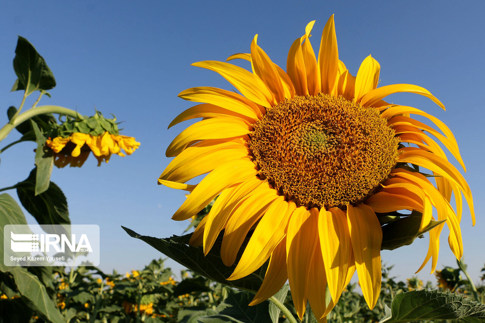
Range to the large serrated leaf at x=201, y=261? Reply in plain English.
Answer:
The camera sees the large serrated leaf at x=201, y=261 at a depth of 45.5 cm.
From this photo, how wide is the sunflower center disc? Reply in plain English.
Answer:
The real-world width of the sunflower center disc is close to 14.4 cm.
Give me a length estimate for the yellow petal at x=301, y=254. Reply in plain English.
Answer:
The estimated length of the yellow petal at x=301, y=254 is 9.5 cm.
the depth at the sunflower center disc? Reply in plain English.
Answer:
The sunflower center disc lies at roughly 49.4 cm from the camera.
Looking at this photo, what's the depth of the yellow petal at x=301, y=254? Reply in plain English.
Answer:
Along the camera's viewing axis, the yellow petal at x=301, y=254 is 42.8 cm out.
